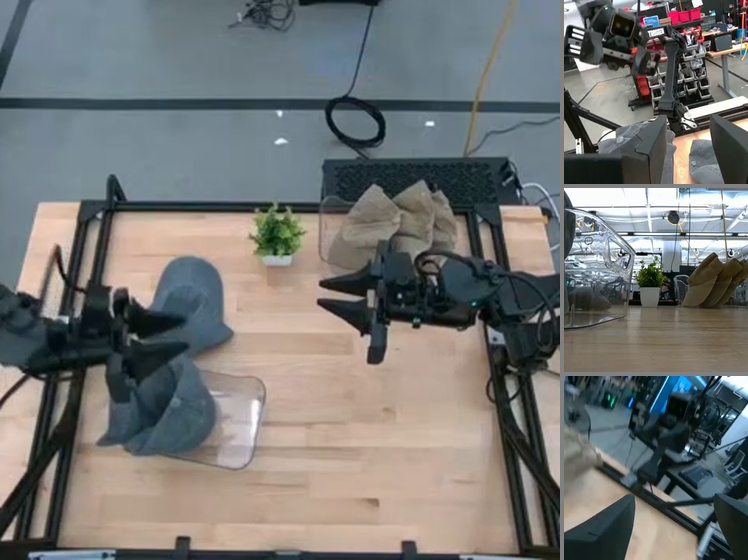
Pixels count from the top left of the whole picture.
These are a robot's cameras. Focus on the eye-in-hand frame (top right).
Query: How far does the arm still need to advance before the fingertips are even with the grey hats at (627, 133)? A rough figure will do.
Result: about 29 cm
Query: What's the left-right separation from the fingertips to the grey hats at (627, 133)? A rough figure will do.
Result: 13 cm to the left
